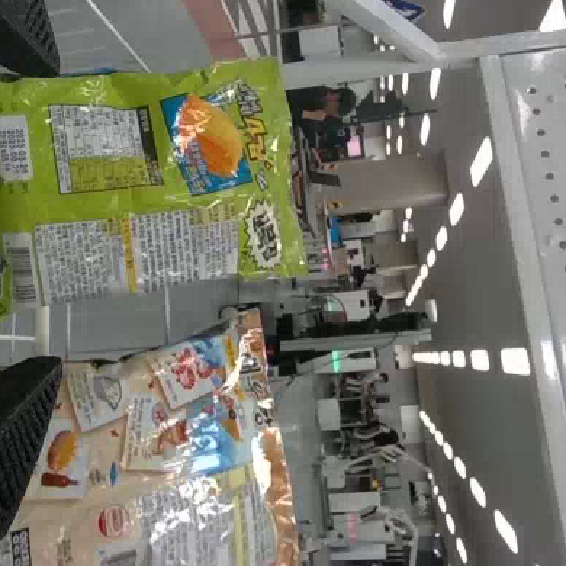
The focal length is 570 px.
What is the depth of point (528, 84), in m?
0.406
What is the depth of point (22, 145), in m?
0.346
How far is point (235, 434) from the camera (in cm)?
34.6
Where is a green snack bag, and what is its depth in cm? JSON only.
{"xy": [121, 182], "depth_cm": 36.4}
